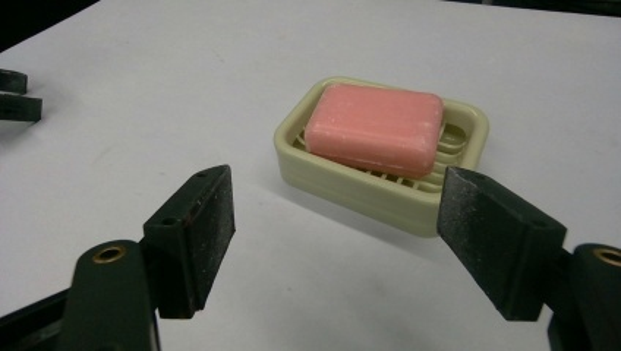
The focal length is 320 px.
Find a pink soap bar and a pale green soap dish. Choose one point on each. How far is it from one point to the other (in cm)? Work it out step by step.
Pink soap bar: pixel (371, 130), depth ≈ 18.1 cm
Pale green soap dish: pixel (397, 201), depth ≈ 17.4 cm
Offset across the image ≈ 4.2 cm
Depth offset = 18.1 - 17.4 = 0.7 cm
Straight-line distance = √(offset across the image² + depth offset²) = √(4.2² + 0.7²) = 4.3 cm
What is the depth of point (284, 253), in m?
0.192
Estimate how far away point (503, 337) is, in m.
0.149
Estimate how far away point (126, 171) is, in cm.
25.6
